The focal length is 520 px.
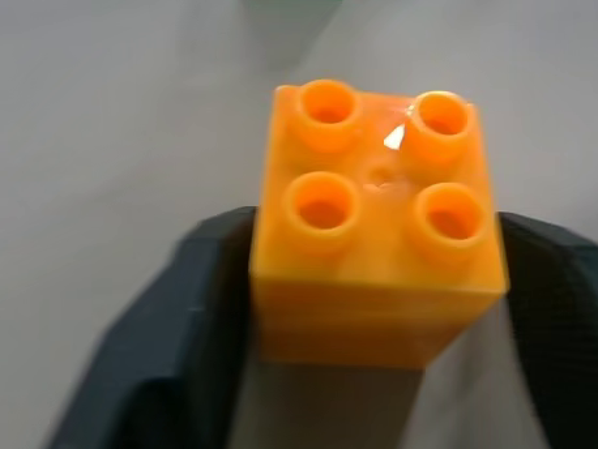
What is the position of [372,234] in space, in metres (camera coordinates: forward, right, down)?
(0.074, 0.011, 0.001)

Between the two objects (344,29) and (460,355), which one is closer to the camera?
(460,355)

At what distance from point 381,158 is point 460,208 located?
0.050 feet

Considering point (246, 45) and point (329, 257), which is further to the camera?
point (246, 45)

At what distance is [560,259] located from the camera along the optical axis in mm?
76

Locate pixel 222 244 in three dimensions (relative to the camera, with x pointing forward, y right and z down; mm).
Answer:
(80, -12, 3)

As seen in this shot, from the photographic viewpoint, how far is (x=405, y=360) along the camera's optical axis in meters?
0.10

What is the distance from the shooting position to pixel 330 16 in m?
0.15

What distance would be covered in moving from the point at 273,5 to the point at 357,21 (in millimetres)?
26

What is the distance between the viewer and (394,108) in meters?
0.09

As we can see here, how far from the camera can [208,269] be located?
0.246 ft

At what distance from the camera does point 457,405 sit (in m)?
0.09

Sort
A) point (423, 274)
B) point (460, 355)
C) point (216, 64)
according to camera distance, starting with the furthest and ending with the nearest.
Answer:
1. point (216, 64)
2. point (460, 355)
3. point (423, 274)

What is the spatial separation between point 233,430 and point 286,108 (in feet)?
0.18

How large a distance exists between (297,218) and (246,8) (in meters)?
0.11

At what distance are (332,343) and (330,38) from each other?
9.4 cm

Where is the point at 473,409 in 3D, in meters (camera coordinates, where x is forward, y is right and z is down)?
(0.093, 0.032, 0.034)

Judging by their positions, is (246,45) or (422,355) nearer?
(422,355)

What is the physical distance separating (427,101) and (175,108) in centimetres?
7.2

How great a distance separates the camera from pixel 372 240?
0.07 metres

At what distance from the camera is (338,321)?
0.08 meters

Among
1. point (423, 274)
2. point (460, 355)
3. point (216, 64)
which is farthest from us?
point (216, 64)

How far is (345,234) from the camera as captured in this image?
69 millimetres
